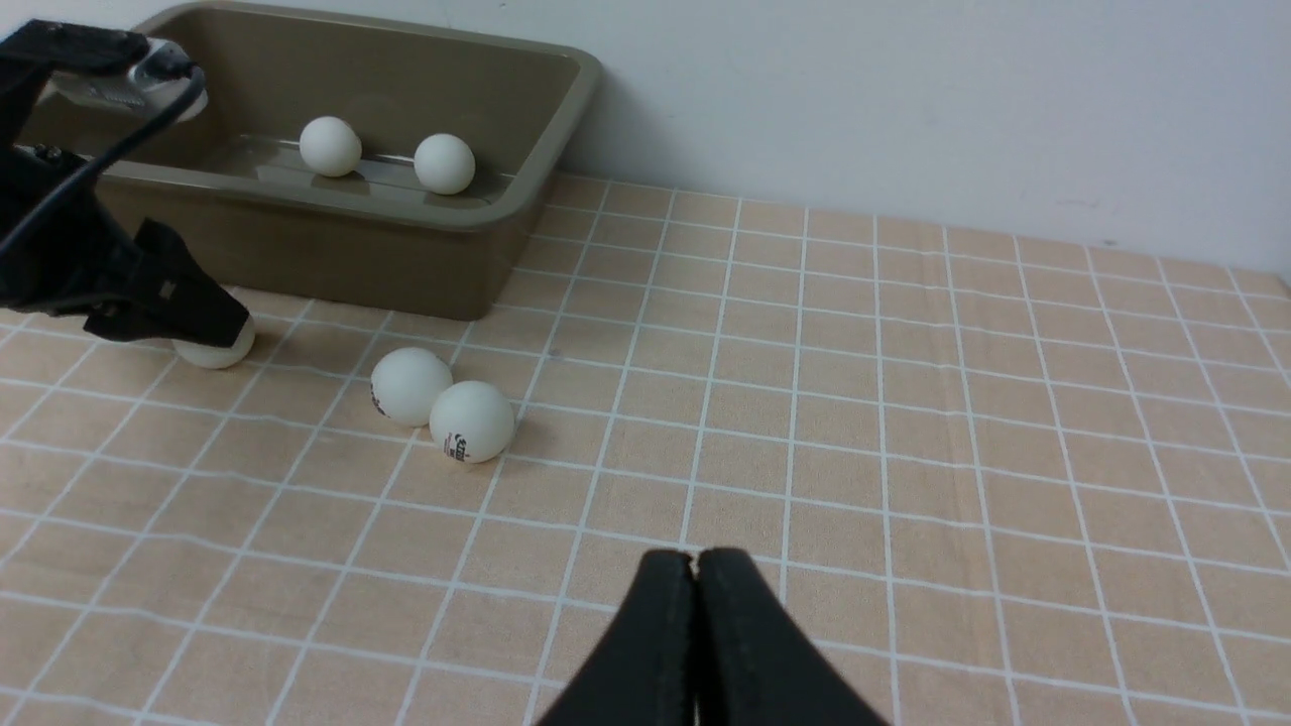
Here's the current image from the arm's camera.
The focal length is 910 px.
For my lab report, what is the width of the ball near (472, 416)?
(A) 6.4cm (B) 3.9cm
B
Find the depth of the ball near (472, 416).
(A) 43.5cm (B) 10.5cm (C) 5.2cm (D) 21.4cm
A
